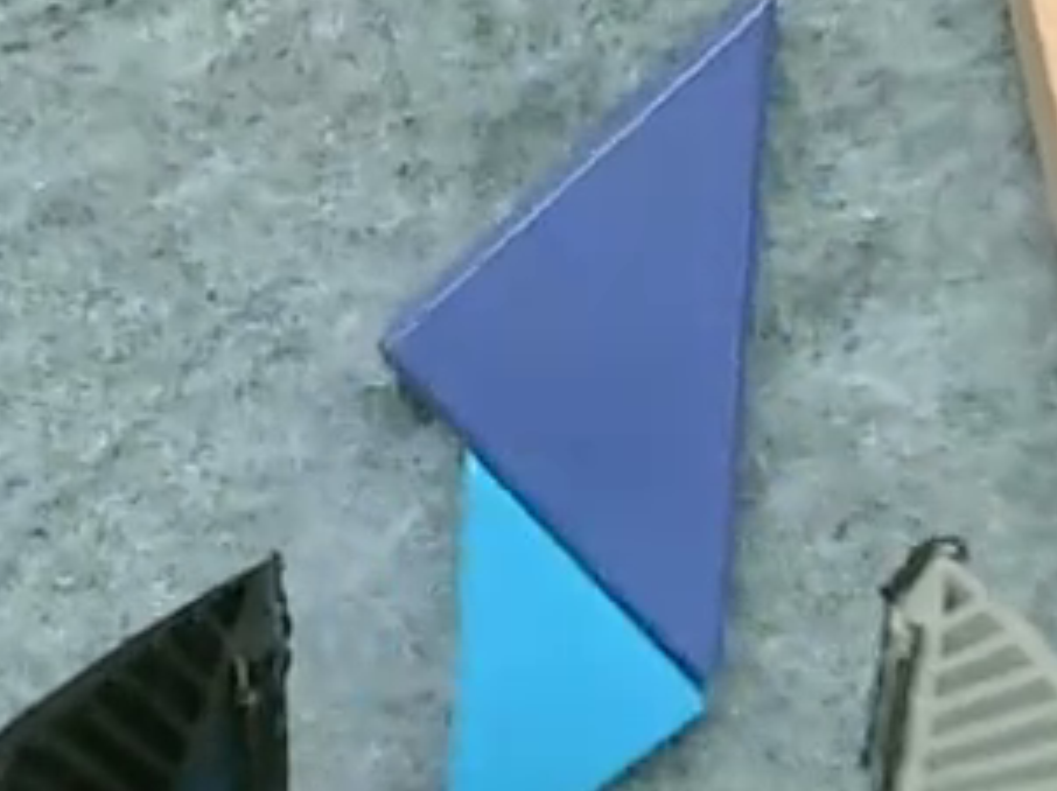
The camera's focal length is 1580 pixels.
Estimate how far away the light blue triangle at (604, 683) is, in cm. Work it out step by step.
Real size ≈ 2.3 cm
Edges: (459, 675), (693, 689)
Size in pixels = √((693 − 459)² + (689 − 675)²) = 234 px
Depth = focal length × real size ÷ size in pixels = 1580 × 2.3 ÷ 234 = 15.5 cm
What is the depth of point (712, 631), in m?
0.150
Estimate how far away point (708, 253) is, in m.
0.143
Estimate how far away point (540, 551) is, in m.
0.151
